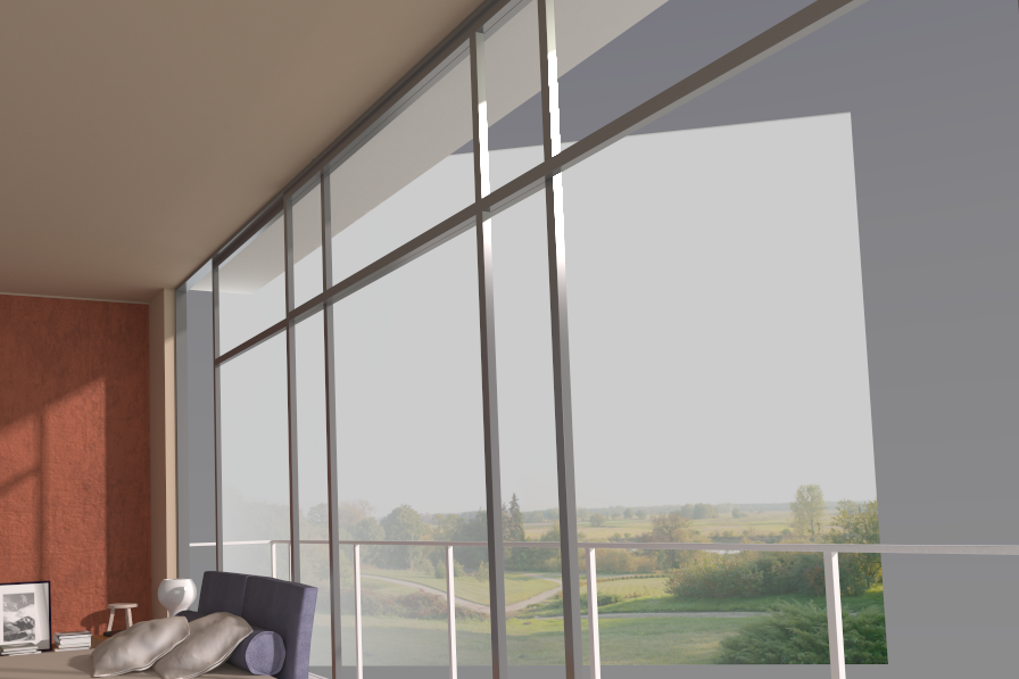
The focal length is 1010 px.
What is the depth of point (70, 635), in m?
7.83
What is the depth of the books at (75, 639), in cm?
783.4
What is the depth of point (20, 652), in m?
7.65
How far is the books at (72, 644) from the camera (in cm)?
783.1
